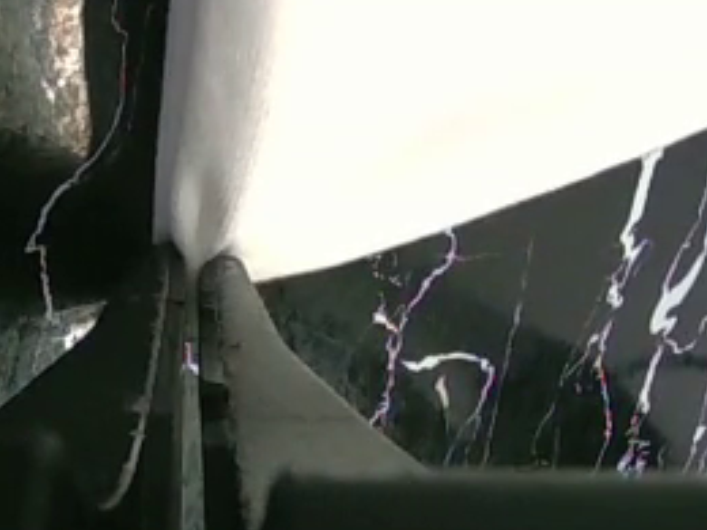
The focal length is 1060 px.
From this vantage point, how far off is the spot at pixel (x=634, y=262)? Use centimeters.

Roughly 27.4 centimeters.

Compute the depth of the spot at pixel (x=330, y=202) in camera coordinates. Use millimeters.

161 millimeters or so.

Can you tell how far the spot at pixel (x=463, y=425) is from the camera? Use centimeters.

Roughly 24.7 centimeters from the viewpoint.

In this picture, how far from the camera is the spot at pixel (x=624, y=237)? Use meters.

About 0.263 meters.

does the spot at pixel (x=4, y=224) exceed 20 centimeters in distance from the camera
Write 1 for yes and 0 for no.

0

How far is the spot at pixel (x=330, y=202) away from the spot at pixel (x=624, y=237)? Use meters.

They're about 0.122 meters apart.

